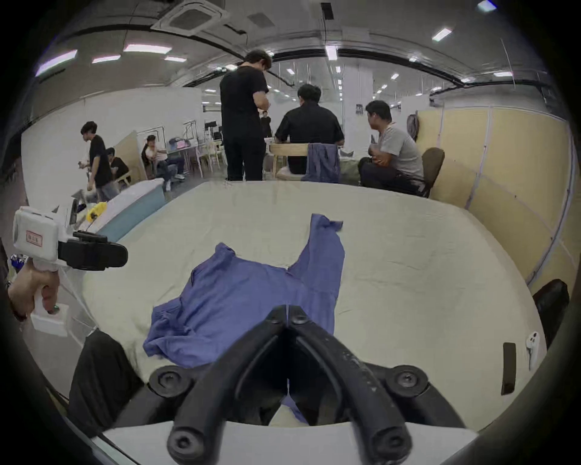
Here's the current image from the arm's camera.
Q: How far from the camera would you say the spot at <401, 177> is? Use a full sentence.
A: Measured from the camera, the spot at <401, 177> is 4 ft away.
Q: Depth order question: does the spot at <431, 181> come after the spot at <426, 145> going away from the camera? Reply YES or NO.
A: NO.
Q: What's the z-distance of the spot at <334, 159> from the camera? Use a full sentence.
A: The photo places the spot at <334, 159> at a depth of 4 ft.
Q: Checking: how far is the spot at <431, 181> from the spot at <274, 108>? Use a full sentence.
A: Measured point to point, the spot at <431, 181> and the spot at <274, 108> are 25 ft apart.
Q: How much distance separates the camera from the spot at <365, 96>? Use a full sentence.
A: The camera is separated from the spot at <365, 96> by 14 ft.
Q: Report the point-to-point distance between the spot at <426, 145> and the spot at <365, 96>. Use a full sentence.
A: In the real scene, the spot at <426, 145> and the spot at <365, 96> are separated by 14 ft, point to point.
